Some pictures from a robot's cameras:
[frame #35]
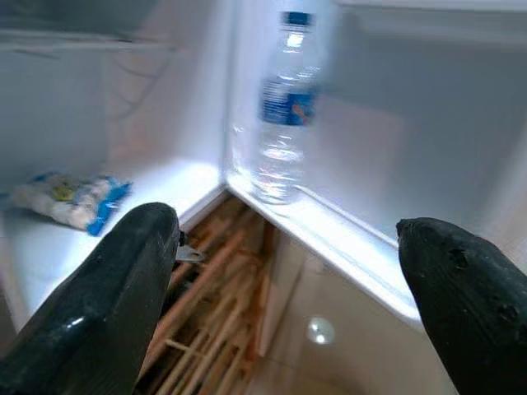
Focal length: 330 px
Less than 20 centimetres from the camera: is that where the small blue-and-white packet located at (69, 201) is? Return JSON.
{"answer": false}
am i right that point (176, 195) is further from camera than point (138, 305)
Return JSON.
{"answer": true}
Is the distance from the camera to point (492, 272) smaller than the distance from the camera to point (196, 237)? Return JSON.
{"answer": true}
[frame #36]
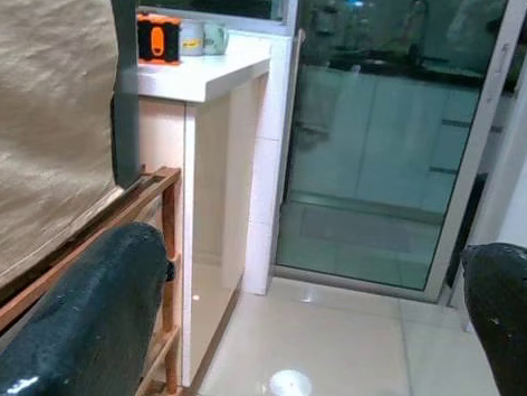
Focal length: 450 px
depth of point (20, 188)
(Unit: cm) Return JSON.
{"answer_cm": 44.3}
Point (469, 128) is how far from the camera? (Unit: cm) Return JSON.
{"answer_cm": 127.2}
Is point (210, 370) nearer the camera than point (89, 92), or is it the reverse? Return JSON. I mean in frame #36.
{"answer": "point (89, 92)"}
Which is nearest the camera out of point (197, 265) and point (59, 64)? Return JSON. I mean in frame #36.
{"answer": "point (59, 64)"}
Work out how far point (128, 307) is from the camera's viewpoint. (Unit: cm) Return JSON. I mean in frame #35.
{"answer_cm": 6.4}
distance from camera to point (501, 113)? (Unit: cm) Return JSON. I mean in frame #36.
{"answer_cm": 121.5}
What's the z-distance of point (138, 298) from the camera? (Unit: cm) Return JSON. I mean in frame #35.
{"answer_cm": 6.9}
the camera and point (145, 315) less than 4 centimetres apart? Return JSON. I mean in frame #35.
{"answer": false}
